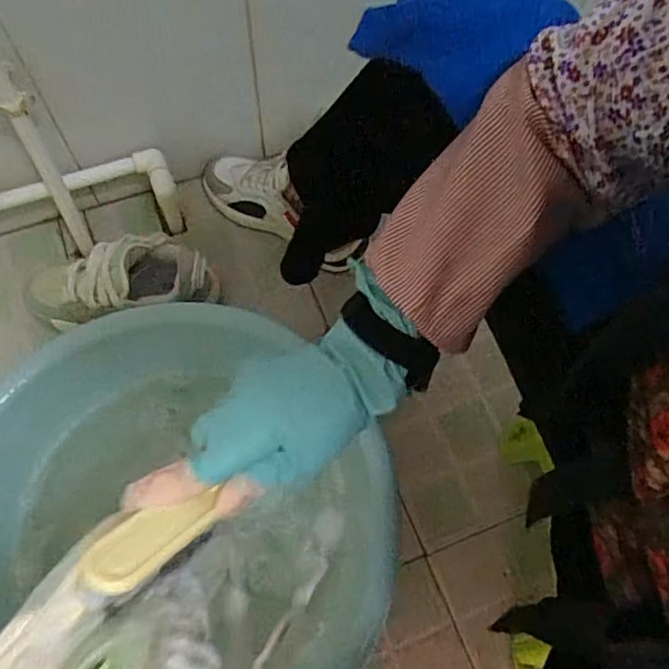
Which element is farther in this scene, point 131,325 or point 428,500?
point 428,500

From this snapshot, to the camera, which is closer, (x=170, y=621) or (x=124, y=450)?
(x=170, y=621)

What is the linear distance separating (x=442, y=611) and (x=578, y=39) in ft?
1.910

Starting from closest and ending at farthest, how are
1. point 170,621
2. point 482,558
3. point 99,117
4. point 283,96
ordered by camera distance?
point 170,621, point 482,558, point 99,117, point 283,96

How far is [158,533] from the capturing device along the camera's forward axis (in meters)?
0.341

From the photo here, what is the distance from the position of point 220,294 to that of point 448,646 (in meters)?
0.513

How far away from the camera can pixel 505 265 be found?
358 millimetres

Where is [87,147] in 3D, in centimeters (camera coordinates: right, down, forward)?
(-33.4, -25.3, 80.8)

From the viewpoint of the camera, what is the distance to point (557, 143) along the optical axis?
33.2cm

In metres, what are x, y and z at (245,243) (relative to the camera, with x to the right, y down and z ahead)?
(-0.124, -0.127, 0.836)

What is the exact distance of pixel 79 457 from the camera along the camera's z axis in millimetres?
669

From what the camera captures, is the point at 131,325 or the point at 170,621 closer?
the point at 170,621

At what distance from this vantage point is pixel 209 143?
87.7cm

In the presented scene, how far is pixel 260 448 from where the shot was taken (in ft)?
1.188

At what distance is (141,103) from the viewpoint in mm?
782

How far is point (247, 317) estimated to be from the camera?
631 millimetres

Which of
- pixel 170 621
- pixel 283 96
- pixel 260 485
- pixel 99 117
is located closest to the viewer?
pixel 170 621

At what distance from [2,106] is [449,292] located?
49.5cm

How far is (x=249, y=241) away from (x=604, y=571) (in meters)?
0.618

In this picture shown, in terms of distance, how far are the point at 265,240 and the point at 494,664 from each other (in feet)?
1.928

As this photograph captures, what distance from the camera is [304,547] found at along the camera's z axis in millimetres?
648

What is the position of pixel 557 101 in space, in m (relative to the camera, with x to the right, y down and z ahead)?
(0.122, -0.128, 0.327)

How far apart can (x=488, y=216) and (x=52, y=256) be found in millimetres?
676
